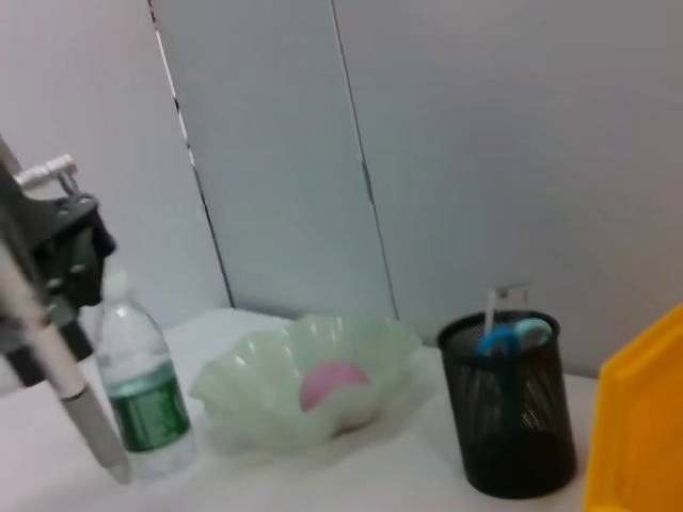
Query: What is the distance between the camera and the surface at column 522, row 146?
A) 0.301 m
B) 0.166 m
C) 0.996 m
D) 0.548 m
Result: D) 0.548 m
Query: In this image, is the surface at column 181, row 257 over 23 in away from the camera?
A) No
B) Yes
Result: B) Yes
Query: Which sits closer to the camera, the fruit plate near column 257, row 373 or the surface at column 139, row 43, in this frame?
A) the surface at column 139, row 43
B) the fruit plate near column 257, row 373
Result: B) the fruit plate near column 257, row 373
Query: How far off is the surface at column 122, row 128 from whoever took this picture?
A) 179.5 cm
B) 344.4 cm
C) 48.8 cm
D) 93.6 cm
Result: D) 93.6 cm
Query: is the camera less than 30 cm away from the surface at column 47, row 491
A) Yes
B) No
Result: B) No
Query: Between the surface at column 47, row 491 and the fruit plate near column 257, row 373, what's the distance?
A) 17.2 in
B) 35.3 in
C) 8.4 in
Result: C) 8.4 in
